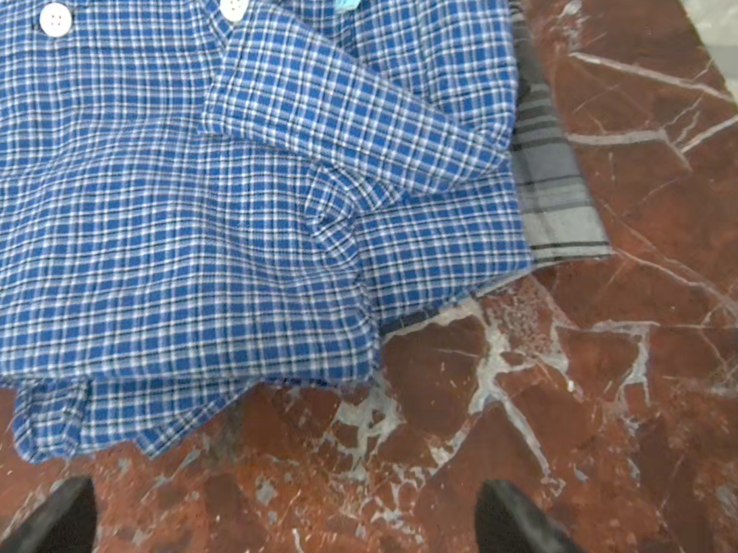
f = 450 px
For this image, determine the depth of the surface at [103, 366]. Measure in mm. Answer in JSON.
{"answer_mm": 131}

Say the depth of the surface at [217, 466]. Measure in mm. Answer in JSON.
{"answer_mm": 171}

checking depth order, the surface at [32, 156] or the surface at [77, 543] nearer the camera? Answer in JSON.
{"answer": "surface at [77, 543]"}

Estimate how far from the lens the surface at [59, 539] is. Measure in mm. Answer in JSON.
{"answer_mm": 75}

